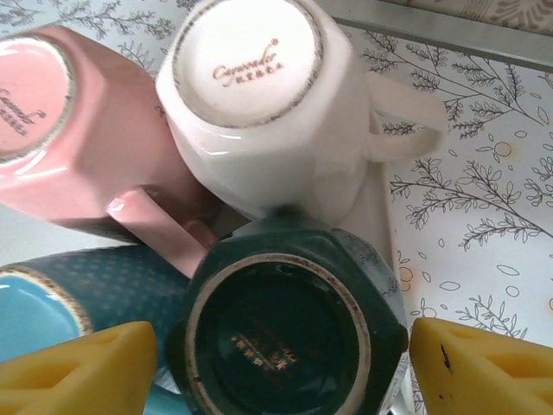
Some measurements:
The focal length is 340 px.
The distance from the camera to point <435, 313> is 7.3 in.
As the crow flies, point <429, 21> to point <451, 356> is 9.2 in.
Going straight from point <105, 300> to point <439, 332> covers 4.0 in.
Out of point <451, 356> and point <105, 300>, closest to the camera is point <451, 356>.
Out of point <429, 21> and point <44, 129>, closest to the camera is point <44, 129>.
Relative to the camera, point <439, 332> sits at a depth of 3.1 in.
